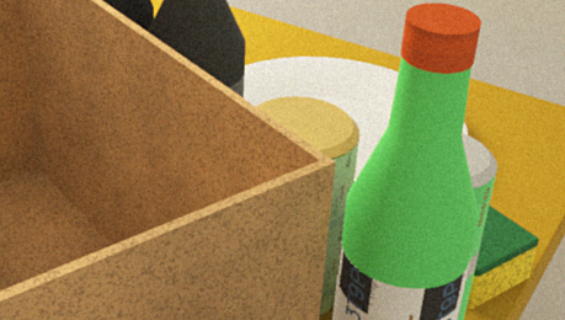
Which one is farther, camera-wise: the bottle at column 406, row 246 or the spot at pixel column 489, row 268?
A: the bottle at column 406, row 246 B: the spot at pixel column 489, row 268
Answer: B: the spot at pixel column 489, row 268
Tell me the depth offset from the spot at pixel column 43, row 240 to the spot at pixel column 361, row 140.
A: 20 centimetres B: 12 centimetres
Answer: B: 12 centimetres
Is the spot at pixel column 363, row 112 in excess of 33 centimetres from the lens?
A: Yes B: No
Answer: A: Yes
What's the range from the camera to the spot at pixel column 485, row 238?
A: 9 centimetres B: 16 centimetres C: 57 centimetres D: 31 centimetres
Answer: C: 57 centimetres
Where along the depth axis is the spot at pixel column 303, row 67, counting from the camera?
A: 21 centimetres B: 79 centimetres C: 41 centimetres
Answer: B: 79 centimetres
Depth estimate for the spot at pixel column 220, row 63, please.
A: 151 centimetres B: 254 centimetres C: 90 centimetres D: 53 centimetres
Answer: D: 53 centimetres
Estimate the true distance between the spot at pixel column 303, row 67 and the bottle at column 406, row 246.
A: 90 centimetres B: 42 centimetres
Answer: B: 42 centimetres
